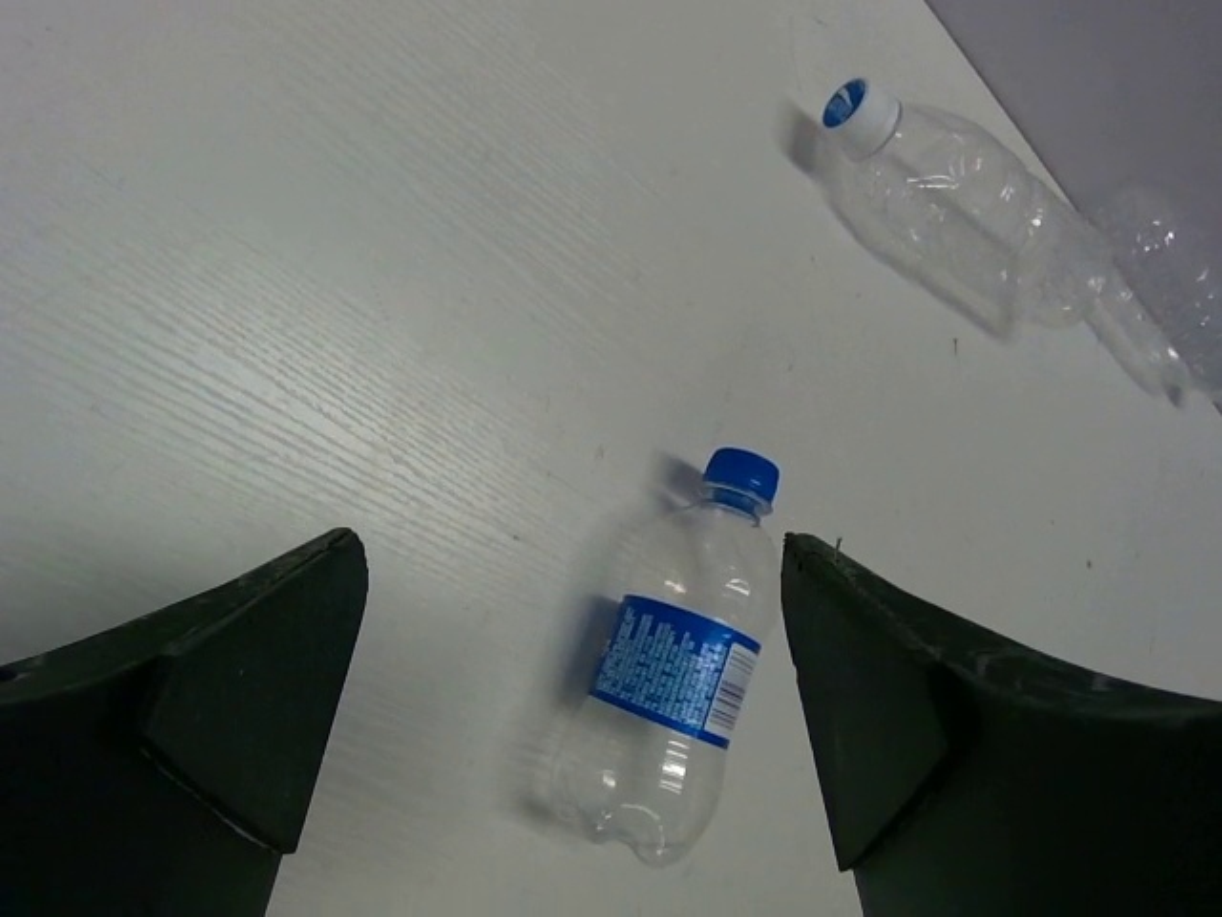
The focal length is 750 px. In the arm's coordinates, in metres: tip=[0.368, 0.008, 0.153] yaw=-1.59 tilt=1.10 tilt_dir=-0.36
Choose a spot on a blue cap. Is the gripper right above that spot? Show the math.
Blue cap: at (736, 469)
Where the gripper would land: (366, 548)
Gap right in the image ≈ 0.133 m
Gap up in the image ≈ 0.033 m
Image right, in the arm's axes = (cos(yaw), sin(yaw)) = (cos(-1.59), sin(-1.59)) = (-0.019, -1.000)
Image up, in the arm's axes = (-sin(yaw), cos(yaw)) = (1.000, -0.019)
Move = gap right · image right + gap up · image up = 0.133 · (-0.019, -1.000) + 0.033 · (1.000, -0.019) = (0.030, -0.134) m
Target = tip + move = (0.368, 0.008) + (0.030, -0.134) = (0.398, -0.126) m
Length of the move = √(0.030² + (-0.134)²) = 0.137 m
Lined up (within 0.02 m)? 0.137 ≥ 0.02, so no
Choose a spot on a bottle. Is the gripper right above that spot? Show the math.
Bottle: at (638, 772)
Where the gripper would land: (366, 548)
Gap right in the image ≈ 0.088 m
Gap up in the image ≈ -0.079 m
Image right, in the arm's axes = (cos(yaw), sin(yaw)) = (cos(-1.59), sin(-1.59)) = (-0.019, -1.000)
Image up, in the arm's axes = (-sin(yaw), cos(yaw)) = (1.000, -0.019)
Move = gap right · image right + gap up · image up = 0.088 · (-0.019, -1.000) + (-0.079) · (1.000, -0.019) = (-0.081, -0.086) m
Target = tip + move = (0.368, 0.008) + (-0.081, -0.086) = (0.287, -0.078) m
Length of the move = √((-0.081)² + (-0.086)²) = 0.118 m
Lined up (within 0.02 m)? 0.118 ≥ 0.02, so no
